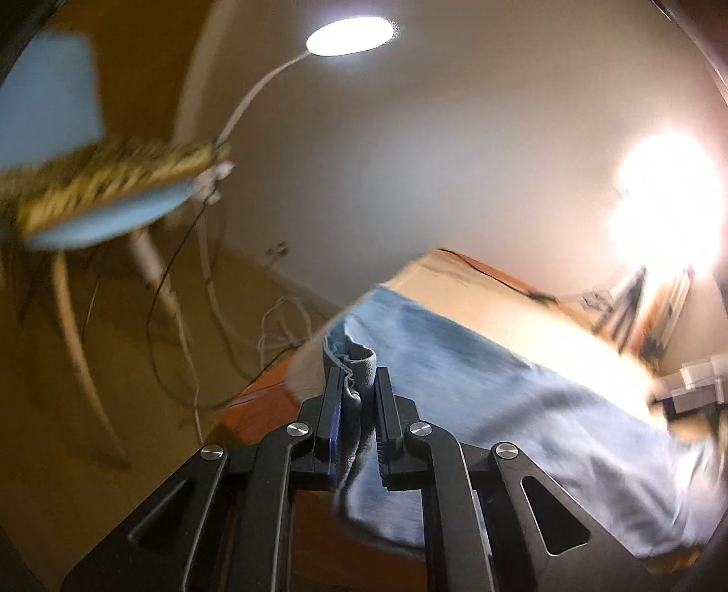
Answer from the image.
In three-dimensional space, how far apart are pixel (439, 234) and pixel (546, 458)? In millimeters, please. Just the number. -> 586
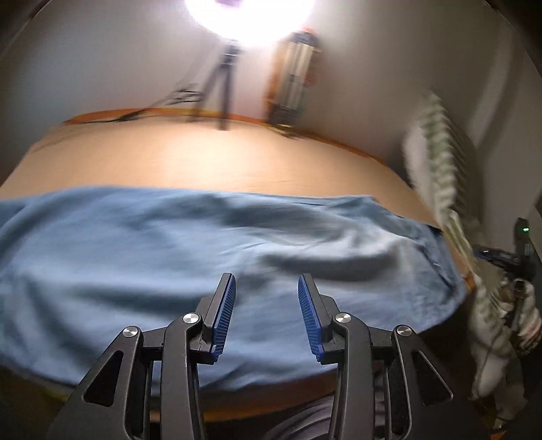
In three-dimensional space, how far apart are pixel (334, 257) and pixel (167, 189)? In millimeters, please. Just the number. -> 230
